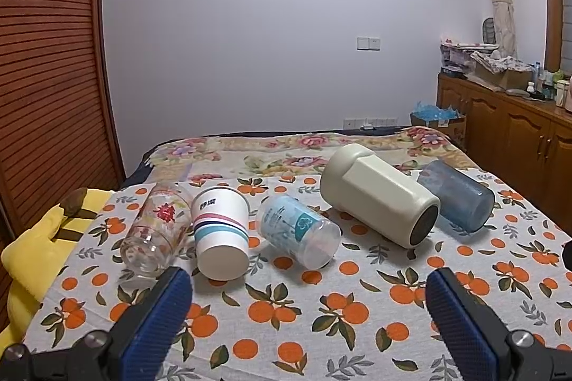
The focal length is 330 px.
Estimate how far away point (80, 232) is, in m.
0.518
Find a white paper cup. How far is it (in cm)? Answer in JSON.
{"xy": [220, 209], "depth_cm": 32.2}
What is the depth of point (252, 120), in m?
2.260
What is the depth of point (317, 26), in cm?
204.0
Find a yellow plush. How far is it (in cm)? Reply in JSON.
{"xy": [41, 242], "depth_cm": 42.4}
